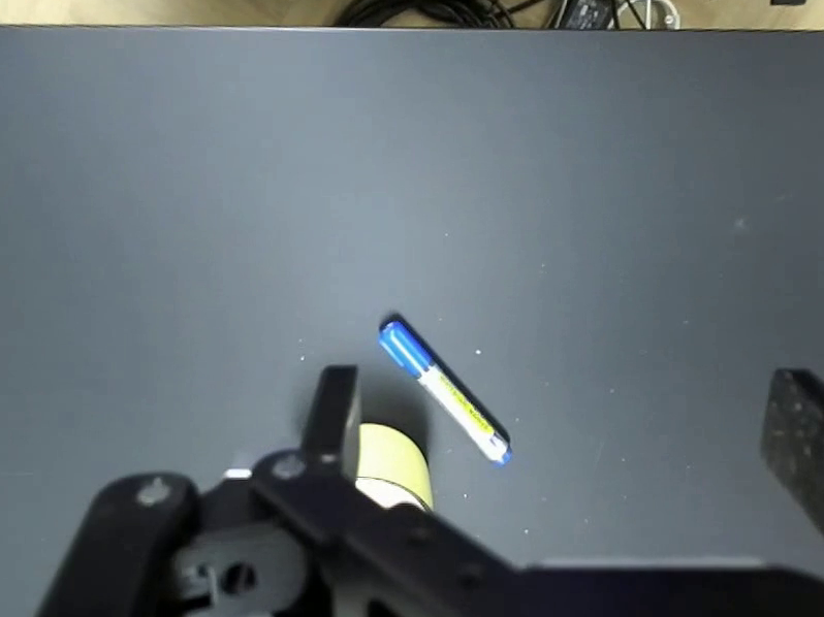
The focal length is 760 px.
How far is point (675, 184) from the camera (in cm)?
49.7
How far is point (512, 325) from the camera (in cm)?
52.3
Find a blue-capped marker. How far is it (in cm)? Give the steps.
Location: (401, 344)
Edge pixels: (384, 325), (506, 461)
Size in the image = √((506 - 384)² + (461 - 325)²) = 183 px
Physical size ≈ 13.2 cm
Depth = focal length · physical size / size in the image = 760 · 13.2 / 183 = 54.8 cm
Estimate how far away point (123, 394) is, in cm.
52.9
